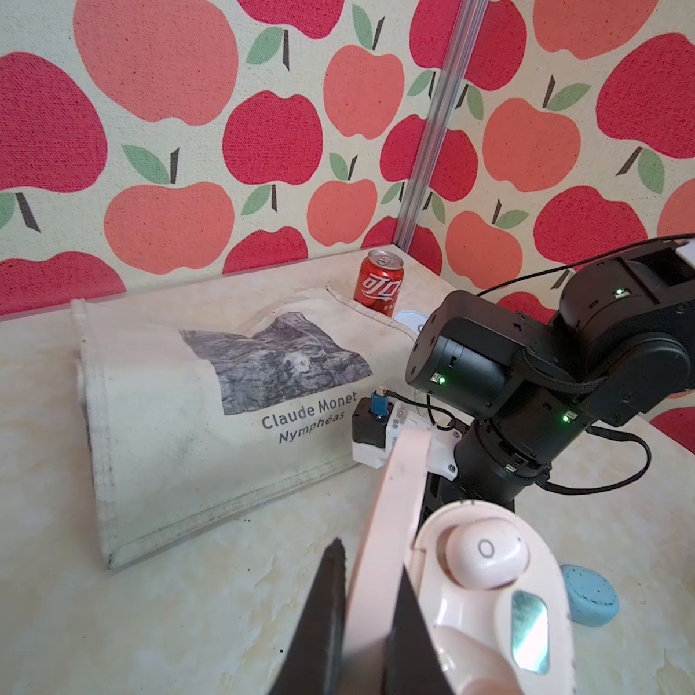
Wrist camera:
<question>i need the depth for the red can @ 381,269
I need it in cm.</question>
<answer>54.4 cm.</answer>
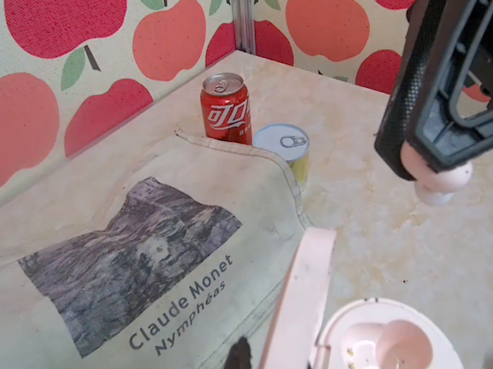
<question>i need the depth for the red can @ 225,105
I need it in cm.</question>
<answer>48.7 cm.</answer>
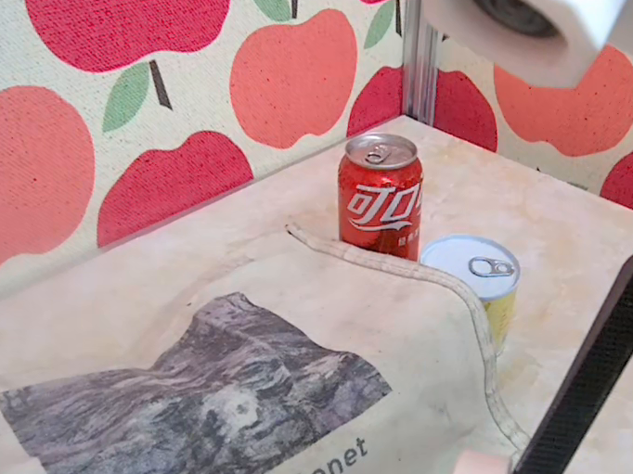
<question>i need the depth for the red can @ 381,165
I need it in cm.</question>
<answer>45.1 cm.</answer>
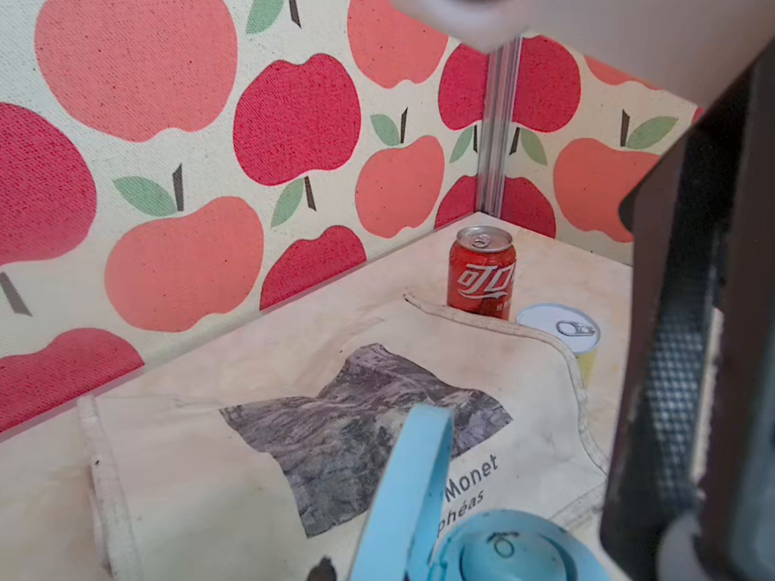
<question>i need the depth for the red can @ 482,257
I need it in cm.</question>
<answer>49.0 cm.</answer>
